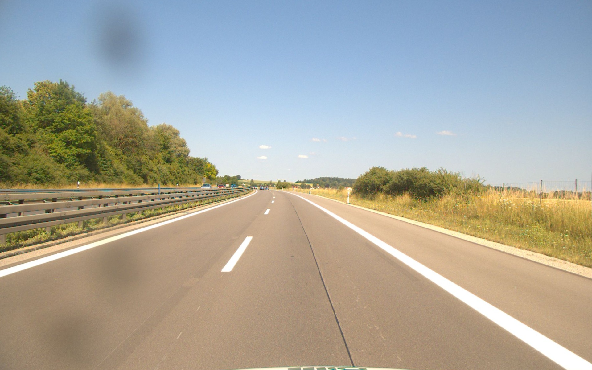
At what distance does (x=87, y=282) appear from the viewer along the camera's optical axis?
765cm

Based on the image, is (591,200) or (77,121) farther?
(77,121)

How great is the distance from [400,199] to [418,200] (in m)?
2.60

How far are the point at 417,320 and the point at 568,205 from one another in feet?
48.8

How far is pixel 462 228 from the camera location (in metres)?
18.8

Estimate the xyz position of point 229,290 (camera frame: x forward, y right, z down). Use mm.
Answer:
(7232, -1032, 1498)

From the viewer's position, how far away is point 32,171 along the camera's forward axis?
47.2m

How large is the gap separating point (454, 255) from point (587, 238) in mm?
5090

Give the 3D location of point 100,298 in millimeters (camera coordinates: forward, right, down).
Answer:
(6603, -2662, 1474)

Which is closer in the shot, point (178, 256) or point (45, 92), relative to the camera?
point (178, 256)

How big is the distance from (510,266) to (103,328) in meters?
7.69

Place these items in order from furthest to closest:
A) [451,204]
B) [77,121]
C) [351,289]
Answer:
1. [77,121]
2. [451,204]
3. [351,289]

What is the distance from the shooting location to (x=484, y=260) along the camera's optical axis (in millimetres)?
10534

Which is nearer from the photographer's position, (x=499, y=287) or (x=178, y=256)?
(x=499, y=287)

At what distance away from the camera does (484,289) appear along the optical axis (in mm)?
7548

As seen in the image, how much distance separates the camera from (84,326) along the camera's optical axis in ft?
17.6

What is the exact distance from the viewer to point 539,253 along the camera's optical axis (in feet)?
40.8

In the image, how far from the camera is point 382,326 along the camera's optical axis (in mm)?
5490

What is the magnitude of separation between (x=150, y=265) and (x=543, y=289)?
22.0 feet

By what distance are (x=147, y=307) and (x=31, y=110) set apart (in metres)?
58.9

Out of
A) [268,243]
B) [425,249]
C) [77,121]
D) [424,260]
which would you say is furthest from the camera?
[77,121]

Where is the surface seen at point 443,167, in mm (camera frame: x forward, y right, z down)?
(33675, 9626, -942)

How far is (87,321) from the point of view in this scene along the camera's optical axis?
5.45 m
